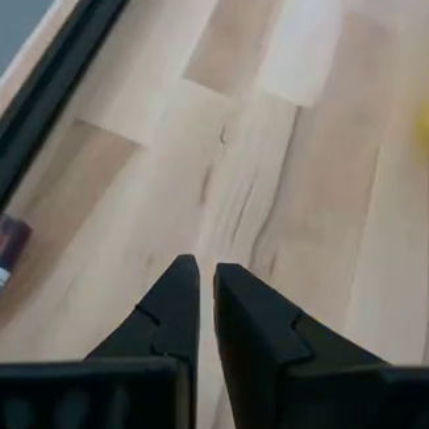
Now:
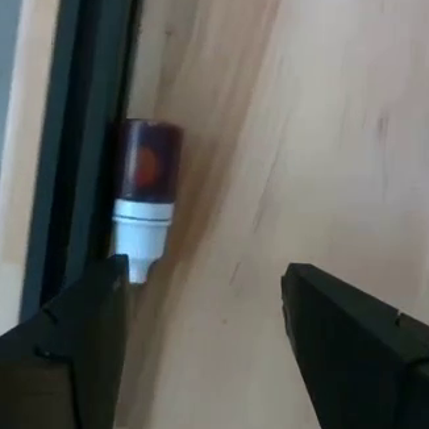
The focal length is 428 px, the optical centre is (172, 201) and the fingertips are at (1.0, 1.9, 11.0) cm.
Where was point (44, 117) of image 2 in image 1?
out of view
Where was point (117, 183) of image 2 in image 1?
out of view
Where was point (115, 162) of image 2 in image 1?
out of view
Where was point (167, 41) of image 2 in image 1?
[42, 180]
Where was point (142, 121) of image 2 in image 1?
[9, 216]
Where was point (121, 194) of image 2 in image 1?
out of view
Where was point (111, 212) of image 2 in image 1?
out of view
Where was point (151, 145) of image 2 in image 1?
[10, 232]
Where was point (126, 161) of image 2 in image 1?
out of view
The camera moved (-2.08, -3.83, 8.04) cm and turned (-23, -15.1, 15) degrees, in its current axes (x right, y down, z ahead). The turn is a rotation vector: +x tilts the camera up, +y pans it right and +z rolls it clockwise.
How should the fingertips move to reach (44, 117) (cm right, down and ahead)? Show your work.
In image 1: out of view, so can't triangulate
Estimated depth ≈ 12.5 cm
Right of the camera = (x - centre x) × depth / focal length = (44 - 172) × 12.5 / 428 = -3.7 cm
Down from the camera = (y - centre y) × depth / focal length = (117 - 201) × 12.5 / 428 = -2.5 cm
From the fingertips = (right, down, depth) - fingertips = (-3.7, -2.5, 12.5) - (1.0, 1.9, 11.0) = (-4.7, -4.4, 1.5) cm
Would closing now pinch that exact spot? no
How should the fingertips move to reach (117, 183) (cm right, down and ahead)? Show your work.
In image 1: out of view, so can't triangulate
Estimated depth ≈ 12.4 cm
Right of the camera = (x - centre x) × depth / focal length = (117 - 172) × 12.4 / 428 = -1.6 cm
Down from the camera = (y - centre y) × depth / focal length = (183 - 201) × 12.4 / 428 = -0.5 cm
From the fingertips = (right, down, depth) - fingertips = (-1.6, -0.5, 12.4) - (1.0, 1.9, 11.0) = (-2.6, -2.4, 1.4) cm
Would closing now pinch that exact spot? no
